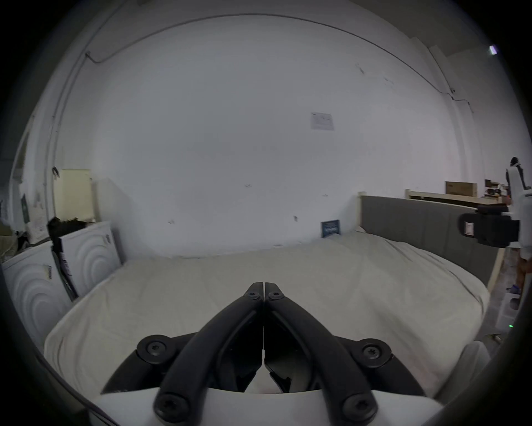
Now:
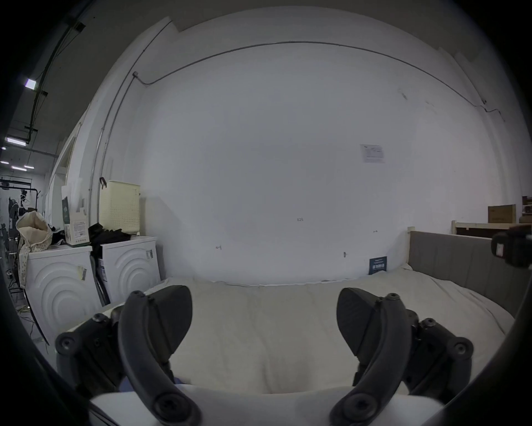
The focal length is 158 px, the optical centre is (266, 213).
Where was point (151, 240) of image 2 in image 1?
[106, 224]
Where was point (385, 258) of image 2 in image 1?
[337, 221]
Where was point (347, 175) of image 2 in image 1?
[294, 141]
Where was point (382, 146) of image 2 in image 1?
[333, 114]
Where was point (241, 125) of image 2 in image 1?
[189, 96]
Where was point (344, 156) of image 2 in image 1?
[293, 123]
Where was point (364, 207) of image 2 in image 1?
[312, 172]
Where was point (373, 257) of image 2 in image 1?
[324, 221]
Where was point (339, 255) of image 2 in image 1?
[290, 218]
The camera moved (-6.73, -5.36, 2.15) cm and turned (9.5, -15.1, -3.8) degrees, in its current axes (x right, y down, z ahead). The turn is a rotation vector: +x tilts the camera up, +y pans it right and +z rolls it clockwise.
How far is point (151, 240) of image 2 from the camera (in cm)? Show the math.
In image 1: (106, 224)
Lens distortion: too large to triangulate
Depth by eye ≈ 112.8 cm
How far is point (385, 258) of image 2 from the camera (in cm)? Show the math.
In image 1: (337, 221)
Lens distortion: too large to triangulate
Depth by eye ≈ 102.2 cm
